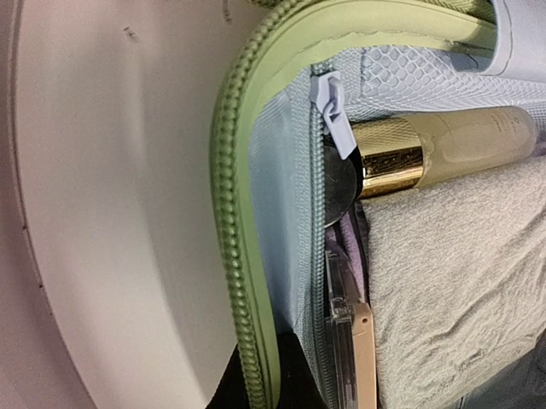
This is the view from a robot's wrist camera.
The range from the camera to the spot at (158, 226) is 16.6 centimeters.
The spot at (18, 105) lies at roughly 14.3 centimeters from the camera.
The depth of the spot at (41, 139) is 14.9 centimeters.
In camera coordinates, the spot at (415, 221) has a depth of 14.7 centimeters.
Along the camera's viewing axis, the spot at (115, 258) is 16.4 centimeters out.
